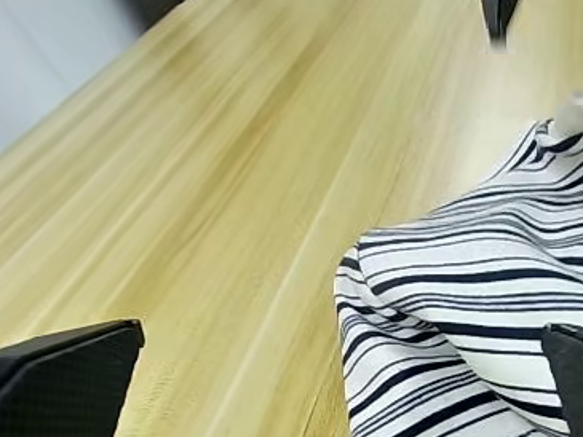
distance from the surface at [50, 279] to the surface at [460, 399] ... 0.343 m
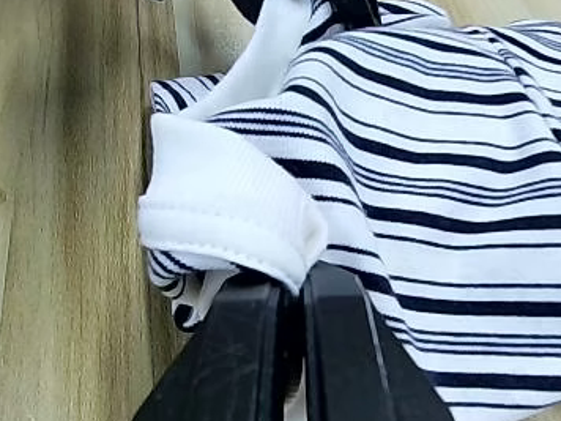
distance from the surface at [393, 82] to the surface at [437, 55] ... 0.019 m
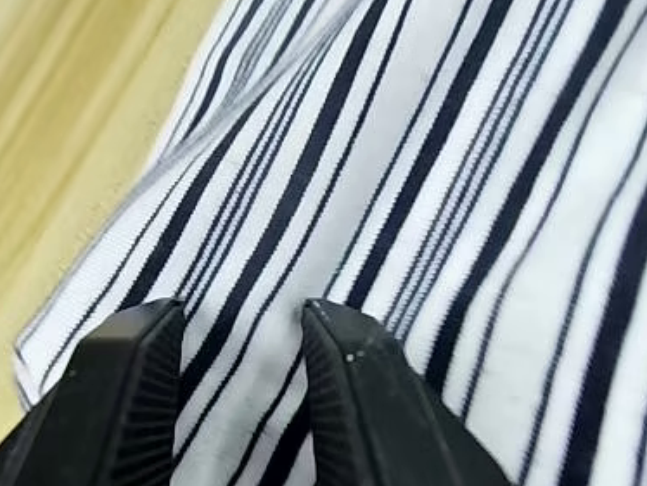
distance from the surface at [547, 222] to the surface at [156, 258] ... 0.081 m
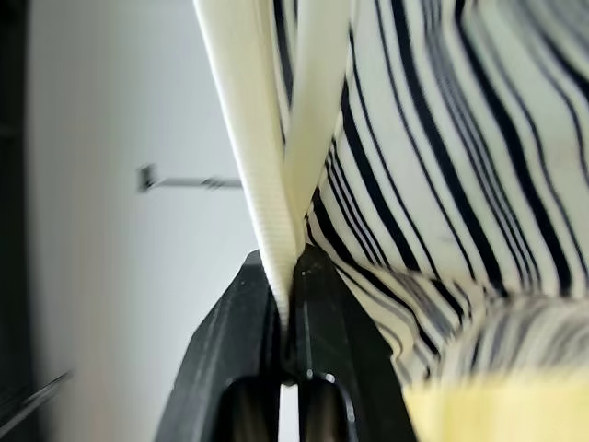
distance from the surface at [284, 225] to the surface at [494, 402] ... 0.212 m
